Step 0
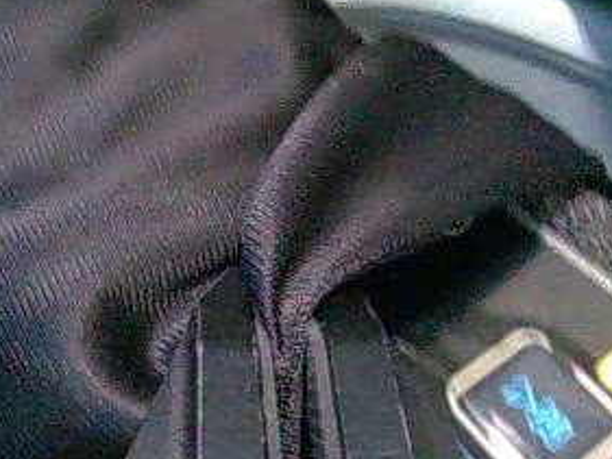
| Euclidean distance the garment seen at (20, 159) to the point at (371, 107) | 5.3 cm |
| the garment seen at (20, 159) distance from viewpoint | 12.8 cm |
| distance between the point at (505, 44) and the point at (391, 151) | 36.5 cm |
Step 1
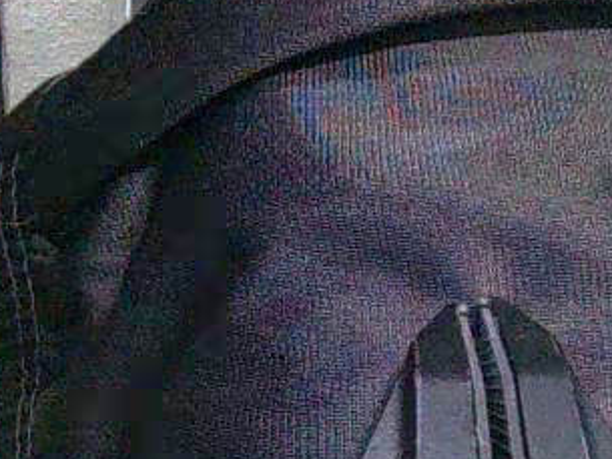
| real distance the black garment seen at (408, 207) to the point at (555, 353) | 3.2 cm |
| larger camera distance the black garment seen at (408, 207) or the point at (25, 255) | The point at (25, 255) |
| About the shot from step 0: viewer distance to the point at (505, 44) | 45.6 cm |
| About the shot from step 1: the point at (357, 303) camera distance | 11.3 cm |
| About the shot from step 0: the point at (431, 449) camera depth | 8.3 cm |
